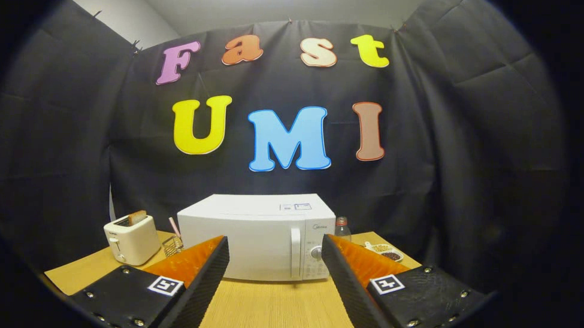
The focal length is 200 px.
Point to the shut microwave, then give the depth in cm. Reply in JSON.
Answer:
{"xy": [256, 237], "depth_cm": 42.5}

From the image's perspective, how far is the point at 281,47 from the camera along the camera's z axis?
83.8 centimetres

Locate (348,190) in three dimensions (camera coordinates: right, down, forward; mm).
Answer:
(244, 129, 817)

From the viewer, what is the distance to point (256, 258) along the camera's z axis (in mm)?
432

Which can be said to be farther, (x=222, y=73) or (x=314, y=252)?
(x=222, y=73)

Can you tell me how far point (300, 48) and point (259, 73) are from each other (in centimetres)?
27.1

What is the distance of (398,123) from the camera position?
80.7 cm

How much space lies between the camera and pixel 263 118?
829 mm

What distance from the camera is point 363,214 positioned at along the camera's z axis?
80.8 centimetres

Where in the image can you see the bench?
[273,309]

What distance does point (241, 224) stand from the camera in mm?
421

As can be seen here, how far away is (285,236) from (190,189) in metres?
0.602

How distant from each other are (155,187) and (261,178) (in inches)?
21.63

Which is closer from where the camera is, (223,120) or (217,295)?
(217,295)

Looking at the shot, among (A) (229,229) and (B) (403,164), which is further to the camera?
(B) (403,164)

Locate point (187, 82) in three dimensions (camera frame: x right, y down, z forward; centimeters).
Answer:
(-54.7, -49.7, 84.5)

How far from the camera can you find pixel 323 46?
84.0cm

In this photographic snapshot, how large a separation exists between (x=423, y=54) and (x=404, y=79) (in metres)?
0.273

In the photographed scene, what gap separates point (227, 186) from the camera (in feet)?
2.721
